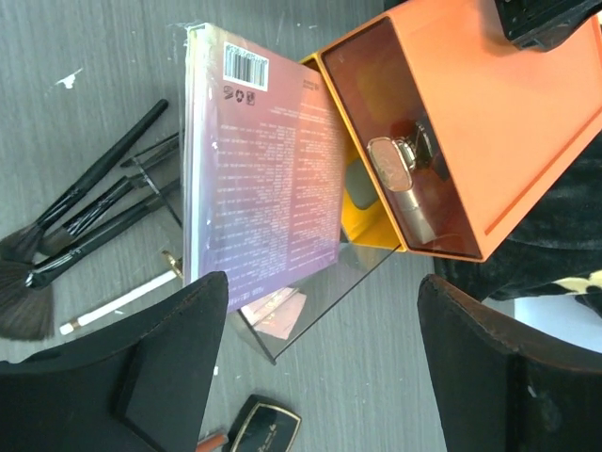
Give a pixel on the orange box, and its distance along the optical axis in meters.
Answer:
[508, 122], 0.269 meters

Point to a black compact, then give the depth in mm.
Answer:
[263,424], 406 mm

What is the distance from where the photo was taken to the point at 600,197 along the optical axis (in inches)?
15.34

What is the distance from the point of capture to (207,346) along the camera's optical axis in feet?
0.41

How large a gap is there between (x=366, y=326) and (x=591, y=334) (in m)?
0.37

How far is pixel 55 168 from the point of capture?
1.075ft

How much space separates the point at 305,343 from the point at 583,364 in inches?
16.00

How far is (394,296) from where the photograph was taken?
514 mm

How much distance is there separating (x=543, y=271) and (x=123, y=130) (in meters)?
0.45

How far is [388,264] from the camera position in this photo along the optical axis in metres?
0.51

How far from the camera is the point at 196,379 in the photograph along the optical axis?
11.6cm

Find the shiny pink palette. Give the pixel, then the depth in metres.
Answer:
(259, 179), 0.235 metres

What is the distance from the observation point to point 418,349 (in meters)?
0.54

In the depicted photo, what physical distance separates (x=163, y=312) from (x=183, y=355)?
13 millimetres

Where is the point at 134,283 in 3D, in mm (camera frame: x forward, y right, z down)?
(360, -143, 50)

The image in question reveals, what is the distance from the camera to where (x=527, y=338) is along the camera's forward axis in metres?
0.08

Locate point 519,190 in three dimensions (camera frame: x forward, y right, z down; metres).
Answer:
(0.279, 0.156, -0.025)

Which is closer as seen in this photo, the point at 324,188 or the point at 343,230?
the point at 324,188

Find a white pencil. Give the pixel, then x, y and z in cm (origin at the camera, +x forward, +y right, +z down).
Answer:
[118, 301], at (34.9, -15.2, 6.3)

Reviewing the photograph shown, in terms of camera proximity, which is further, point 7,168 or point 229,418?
point 229,418

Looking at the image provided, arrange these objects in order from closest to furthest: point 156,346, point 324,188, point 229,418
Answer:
point 156,346 → point 324,188 → point 229,418
